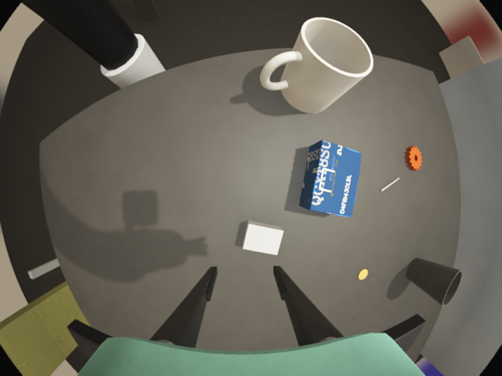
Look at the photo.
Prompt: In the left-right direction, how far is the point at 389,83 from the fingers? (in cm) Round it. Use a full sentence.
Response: Measured left/right from the fingertips, the point at 389,83 sits 26cm to the right.

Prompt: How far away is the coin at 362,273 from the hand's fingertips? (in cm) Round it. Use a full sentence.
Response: From the end effector fingertips to the coin at 362,273 it is 25cm.

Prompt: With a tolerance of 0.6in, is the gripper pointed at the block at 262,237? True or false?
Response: False

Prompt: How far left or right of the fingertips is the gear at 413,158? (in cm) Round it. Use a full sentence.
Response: To line the gripper up with the gear at 413,158, it needs to move 29cm to the right.

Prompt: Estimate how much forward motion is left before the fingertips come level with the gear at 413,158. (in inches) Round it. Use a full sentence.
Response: Along the gripper's pointing direction, the gear at 413,158 lies ahead of the fingertips by 5in.

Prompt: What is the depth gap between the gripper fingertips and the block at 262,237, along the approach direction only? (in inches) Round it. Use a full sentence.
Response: The fingertips would come level with the block at 262,237 after a forward move of 4in.

